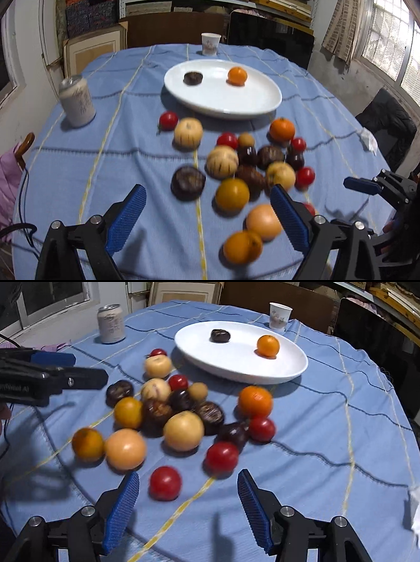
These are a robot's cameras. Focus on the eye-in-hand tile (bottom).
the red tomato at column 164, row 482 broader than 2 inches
no
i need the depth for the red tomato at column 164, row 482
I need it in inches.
The z-distance from the camera to the red tomato at column 164, row 482 is 6.1 inches.
